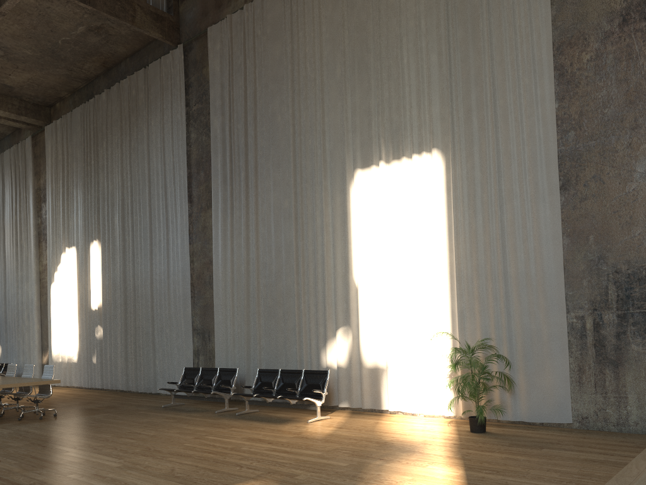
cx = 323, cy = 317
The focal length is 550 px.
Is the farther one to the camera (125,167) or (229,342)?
(125,167)

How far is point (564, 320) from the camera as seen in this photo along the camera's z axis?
7.84 metres

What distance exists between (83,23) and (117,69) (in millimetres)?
2146

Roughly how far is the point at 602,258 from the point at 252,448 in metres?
5.41

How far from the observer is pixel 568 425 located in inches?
312

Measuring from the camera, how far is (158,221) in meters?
14.3

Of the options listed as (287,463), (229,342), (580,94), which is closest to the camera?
(287,463)

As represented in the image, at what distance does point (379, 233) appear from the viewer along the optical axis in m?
9.87

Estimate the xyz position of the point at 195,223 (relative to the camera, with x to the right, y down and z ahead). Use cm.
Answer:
(-310, -228, 1352)

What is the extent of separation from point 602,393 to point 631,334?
893 mm

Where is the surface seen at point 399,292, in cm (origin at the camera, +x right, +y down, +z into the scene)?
(132, -43, 956)

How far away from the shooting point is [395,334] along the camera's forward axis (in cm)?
965

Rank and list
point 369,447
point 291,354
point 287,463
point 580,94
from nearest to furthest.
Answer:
point 287,463 → point 369,447 → point 580,94 → point 291,354

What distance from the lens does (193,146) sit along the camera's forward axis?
13.6 meters

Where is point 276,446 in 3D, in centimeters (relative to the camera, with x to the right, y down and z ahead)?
(-62, 170, 735)

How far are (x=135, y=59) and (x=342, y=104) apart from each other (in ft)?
26.3

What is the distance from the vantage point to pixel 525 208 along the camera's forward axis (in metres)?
8.15

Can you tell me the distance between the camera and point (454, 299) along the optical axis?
8920 mm

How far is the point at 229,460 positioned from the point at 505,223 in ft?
17.3

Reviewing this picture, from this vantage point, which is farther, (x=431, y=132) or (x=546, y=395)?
(x=431, y=132)

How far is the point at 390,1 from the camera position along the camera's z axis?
9.68m

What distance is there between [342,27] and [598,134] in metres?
5.23
